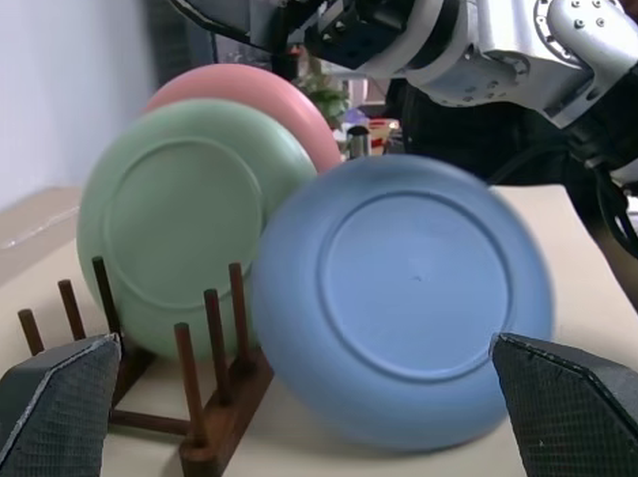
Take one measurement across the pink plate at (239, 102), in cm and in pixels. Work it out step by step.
Actual span ≈ 13.0 cm
Edges: (174, 79), (333, 135)
Apparent span = sqrt((333 - 174)^2 + (135 - 79)^2) = 169 px
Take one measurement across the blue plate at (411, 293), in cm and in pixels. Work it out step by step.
Actual span ≈ 17.1 cm
Edges: (303, 402), (502, 203)
Apparent span = sqrt((502 - 303)^2 + (402 - 203)^2) = 281 px
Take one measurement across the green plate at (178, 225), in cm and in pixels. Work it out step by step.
Actual span ≈ 17.9 cm
Edges: (127, 336), (236, 104)
Apparent span = sqrt((236 - 127)^2 + (336 - 104)^2) = 256 px
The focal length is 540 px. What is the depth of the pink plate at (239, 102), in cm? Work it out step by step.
Distance = focal length * actual span / apparent span = 540 * 13.0 / 169 = 41.5 cm
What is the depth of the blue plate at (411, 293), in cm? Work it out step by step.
Distance = focal length * actual span / apparent span = 540 * 17.1 / 281 = 32.9 cm
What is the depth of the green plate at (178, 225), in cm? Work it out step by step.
Distance = focal length * actual span / apparent span = 540 * 17.9 / 256 = 37.8 cm
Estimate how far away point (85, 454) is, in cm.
8.3
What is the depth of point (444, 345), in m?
0.289
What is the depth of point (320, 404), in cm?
29.2
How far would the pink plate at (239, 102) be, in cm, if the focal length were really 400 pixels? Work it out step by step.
Distance = focal length * actual span / apparent span = 400 * 13.0 / 169 = 30.8 cm
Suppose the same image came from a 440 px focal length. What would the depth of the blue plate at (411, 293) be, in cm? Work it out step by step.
Distance = focal length * actual span / apparent span = 440 * 17.1 / 281 = 26.8 cm
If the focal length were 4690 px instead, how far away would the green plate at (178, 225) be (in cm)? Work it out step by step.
Distance = focal length * actual span / apparent span = 4690 * 17.9 / 256 = 327.9 cm
